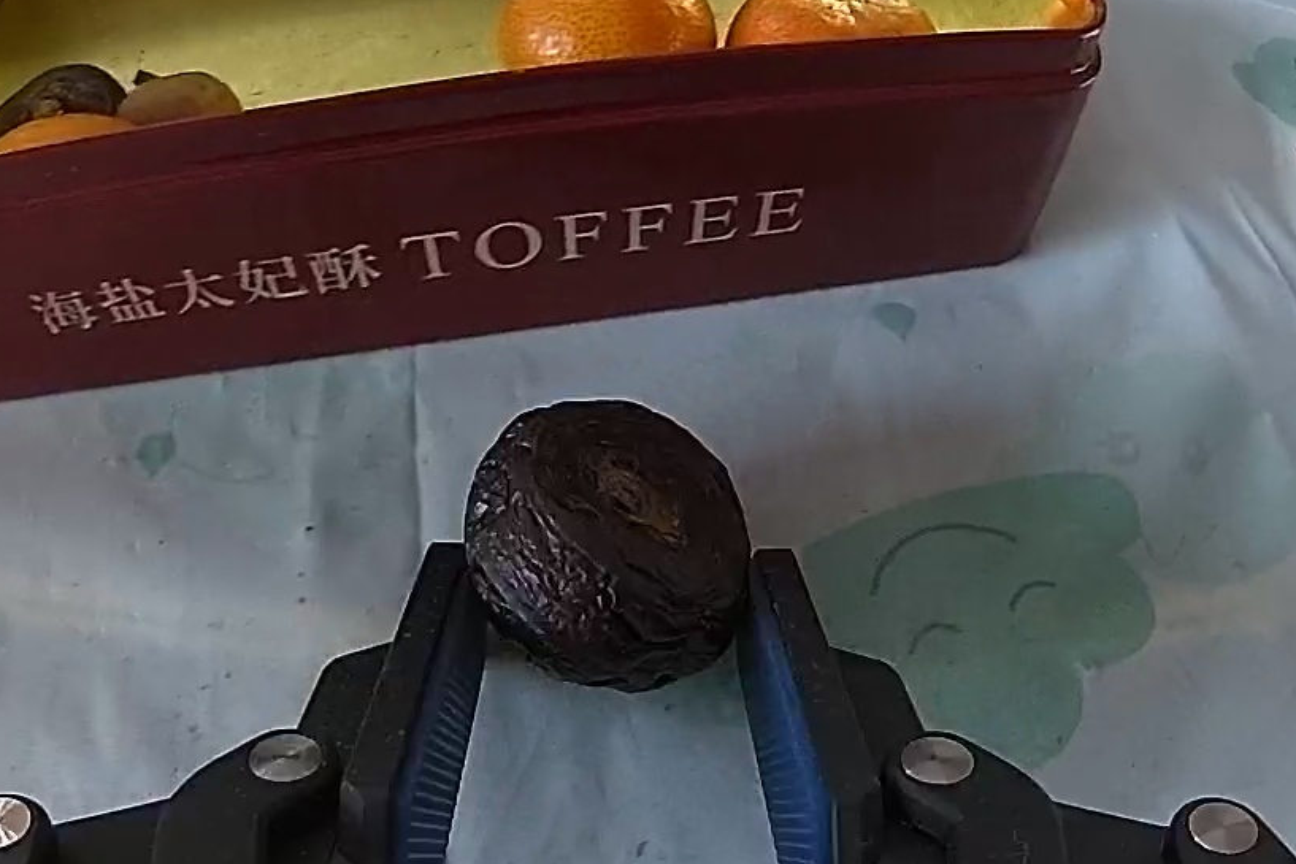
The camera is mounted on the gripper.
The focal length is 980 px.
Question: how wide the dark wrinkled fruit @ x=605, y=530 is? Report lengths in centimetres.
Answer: 3.3

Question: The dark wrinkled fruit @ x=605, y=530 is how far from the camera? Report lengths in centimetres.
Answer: 10.7

